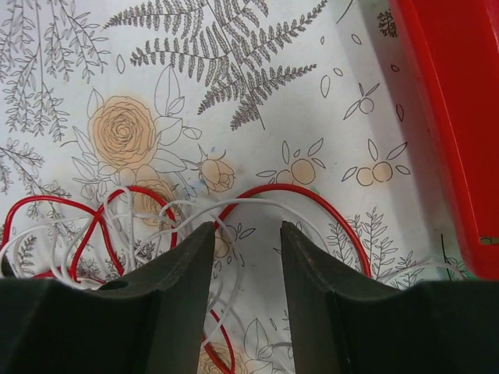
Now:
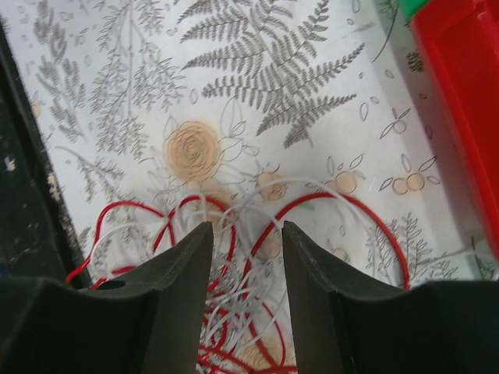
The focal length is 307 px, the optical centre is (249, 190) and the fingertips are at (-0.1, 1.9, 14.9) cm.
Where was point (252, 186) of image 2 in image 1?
[195, 175]
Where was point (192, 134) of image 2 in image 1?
[122, 112]
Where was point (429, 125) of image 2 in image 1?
[400, 104]
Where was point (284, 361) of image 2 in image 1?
[235, 367]
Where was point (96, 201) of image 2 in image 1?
[13, 192]
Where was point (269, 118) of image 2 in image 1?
[212, 92]
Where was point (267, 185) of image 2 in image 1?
[213, 175]
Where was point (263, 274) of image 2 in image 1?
[212, 275]
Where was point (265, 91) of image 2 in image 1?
[207, 59]
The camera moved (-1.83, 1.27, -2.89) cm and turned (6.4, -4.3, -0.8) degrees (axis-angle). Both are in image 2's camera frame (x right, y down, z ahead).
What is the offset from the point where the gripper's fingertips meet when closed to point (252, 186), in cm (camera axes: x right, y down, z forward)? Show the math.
In image 1: (195, 175)
Lens distortion: small
Without the rotation = (195, 175) rotated by (-6.4, 4.3, 0.8) degrees = (218, 209)
Disparity in x = 218 - 252 = -34 px
Pixels from centre = 218 - 249 = -31 px
Depth = (focal length * move right - pixels from centre * move ahead) / disparity = (307 * (-1.83) - (-31) * (-2.89)) / (-34) = (-561.81 - 89.59) / (-34) = -651.4 / (-34) = 19.2 cm
Right of the camera = (x - centre x) * depth / focal length = (252 - 249) * 19.2 / 307 = 0.2 cm
Down from the camera = (y - centre y) * depth / focal length = (186 - 190) * 19.2 / 307 = -0.3 cm
Offset = (right, down, depth) - fingertips = (0.2, -0.3, 19.2) - (-0.1, 1.9, 14.9) = (0.3, -2.2, 4.3) cm
Between the fingers? no
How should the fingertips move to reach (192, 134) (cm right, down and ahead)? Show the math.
In image 1: (122, 112)
Lens distortion: small
Without the rotation = (122, 112) rotated by (-6.4, 4.3, 0.8) degrees = (151, 148)
Disparity in x = 151 - 192 = -41 px
Pixels from centre = 151 - 249 = -98 px
Depth = (focal length * move right - pixels from centre * move ahead) / disparity = (307 * (-1.83) - (-98) * (-2.89)) / (-41) = (-561.81 - 283.22) / (-41) = -845.03 / (-41) = 20.6 cm
Right of the camera = (x - centre x) * depth / focal length = (192 - 249) * 20.6 / 307 = -3.8 cm
Down from the camera = (y - centre y) * depth / focal length = (134 - 190) * 20.6 / 307 = -3.8 cm
Offset = (right, down, depth) - fingertips = (-3.8, -3.8, 20.6) - (-0.1, 1.9, 14.9) = (-3.7, -5.7, 5.7) cm
Between the fingers? no
